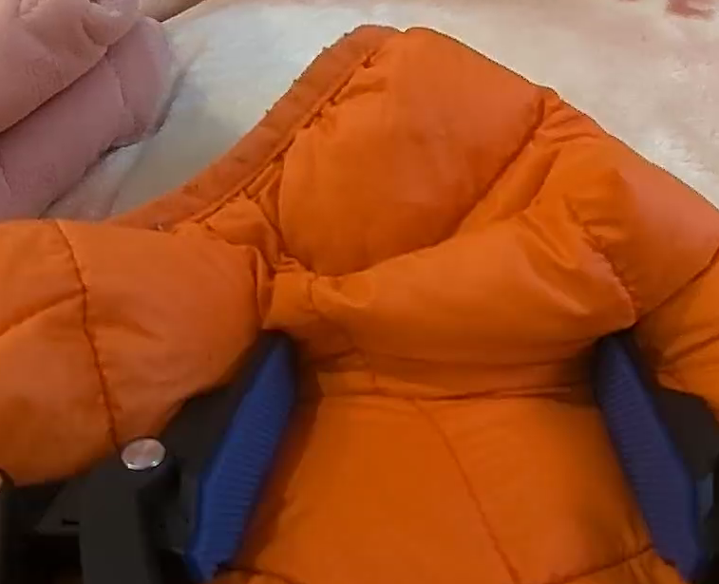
Question: What's the z-distance of the spot at pixel (525, 49) from the camera? No need to be exact. Don't use digits.
Answer: Two hundred millimetres

Question: What's the z-distance of the spot at pixel (98, 162) from the camera? No need to be exact. Don't use digits.
Answer: Two hundred one millimetres

Question: What's the z-distance of the spot at pixel (266, 399) from the camera? No need to be exact. Don't use digits.
Answer: One hundred six millimetres

Question: What's the z-distance of the spot at pixel (11, 267) from the camera? No need to be exact. Don't use digits.
Answer: Ninety-five millimetres

Question: What's the z-distance of the spot at pixel (463, 569) from the camera? No need to be exact. Don't use digits.
Answer: Eighty-nine millimetres

Question: What's the z-distance of the spot at pixel (158, 191) from the camera? No need to be exact. Don't use digits.
Answer: One hundred ninety-four millimetres

